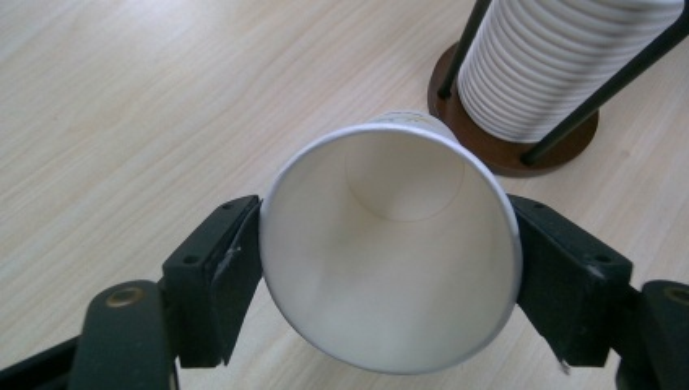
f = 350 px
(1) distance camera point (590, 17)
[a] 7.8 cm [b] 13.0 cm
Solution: [b]
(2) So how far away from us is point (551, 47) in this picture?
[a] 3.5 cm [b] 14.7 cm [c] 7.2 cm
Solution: [b]
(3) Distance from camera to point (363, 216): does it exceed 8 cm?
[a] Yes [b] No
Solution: [a]
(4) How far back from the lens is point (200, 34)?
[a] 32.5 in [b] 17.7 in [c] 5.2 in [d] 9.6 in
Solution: [d]
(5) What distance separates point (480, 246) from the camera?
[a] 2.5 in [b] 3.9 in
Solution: [b]
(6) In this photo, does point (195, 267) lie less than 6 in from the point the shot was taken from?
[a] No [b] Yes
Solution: [b]
